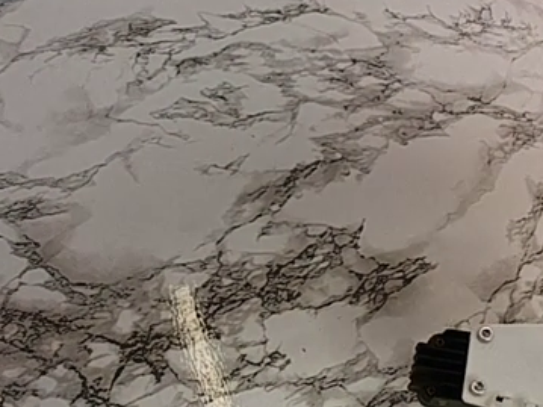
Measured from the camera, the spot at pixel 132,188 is 318 mm away.
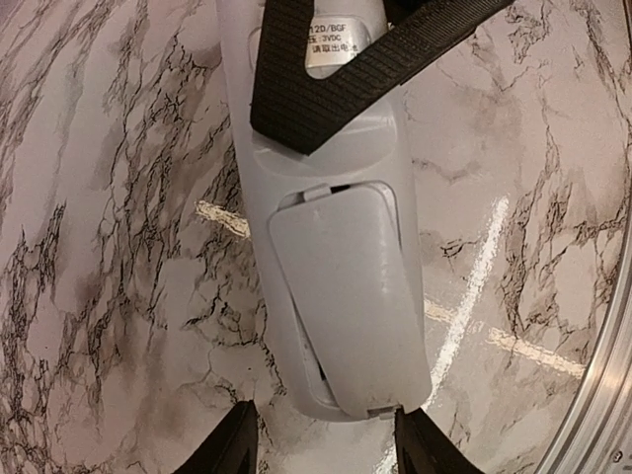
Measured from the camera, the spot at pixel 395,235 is 75 mm away.
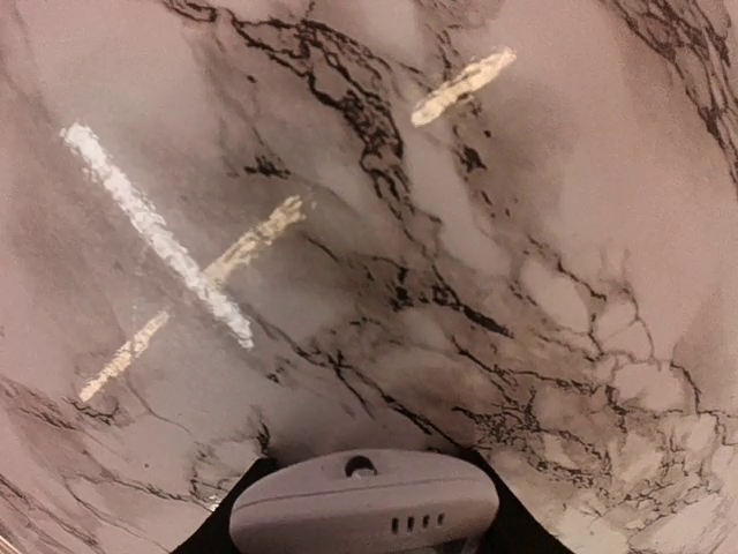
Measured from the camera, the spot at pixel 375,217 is 70 mm away.
